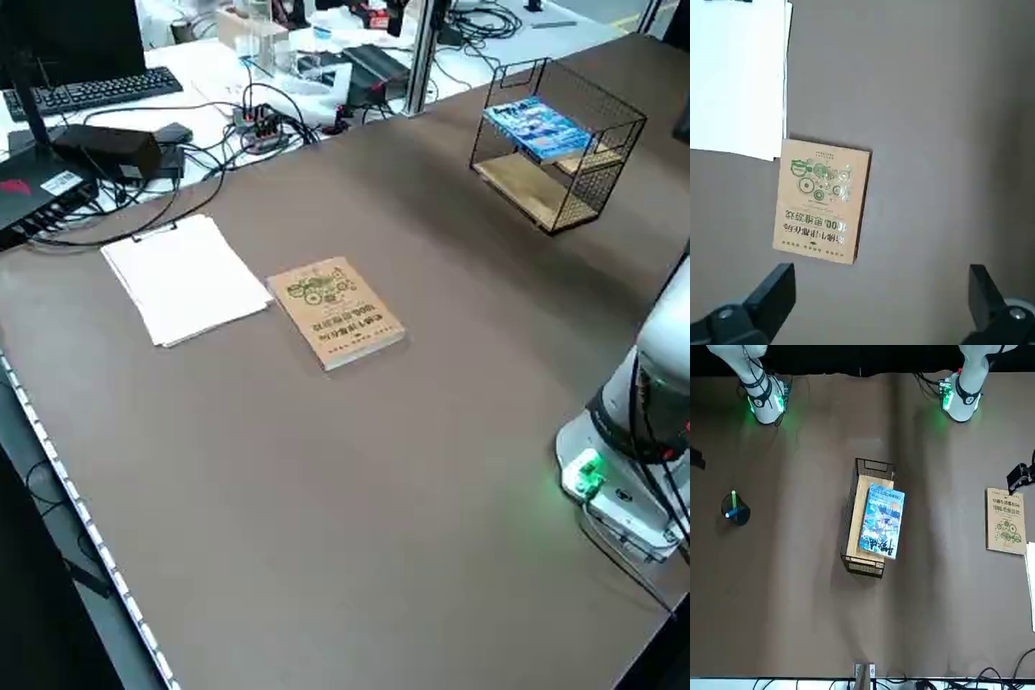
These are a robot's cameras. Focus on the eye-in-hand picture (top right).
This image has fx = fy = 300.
The gripper must shift which way to line up with the tan book at (822,201), left or right? left
